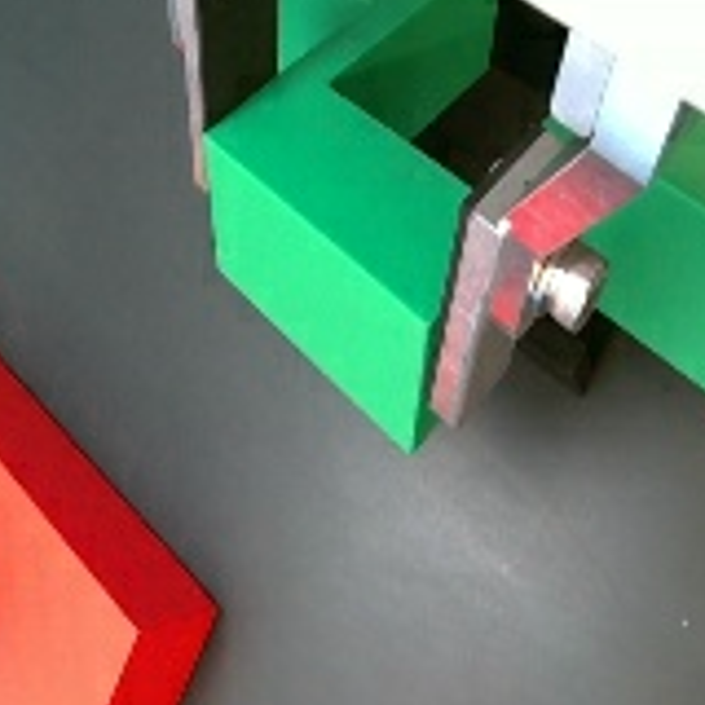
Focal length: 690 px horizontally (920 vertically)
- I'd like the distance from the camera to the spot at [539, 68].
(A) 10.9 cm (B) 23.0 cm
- B
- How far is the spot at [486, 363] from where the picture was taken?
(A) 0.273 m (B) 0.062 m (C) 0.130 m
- C
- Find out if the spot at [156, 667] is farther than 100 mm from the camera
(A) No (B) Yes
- B
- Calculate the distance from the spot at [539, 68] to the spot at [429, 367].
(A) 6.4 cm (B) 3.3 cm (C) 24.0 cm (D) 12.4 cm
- D
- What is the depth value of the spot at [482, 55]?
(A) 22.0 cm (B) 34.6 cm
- A
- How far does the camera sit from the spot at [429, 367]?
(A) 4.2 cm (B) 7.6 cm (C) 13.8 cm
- C
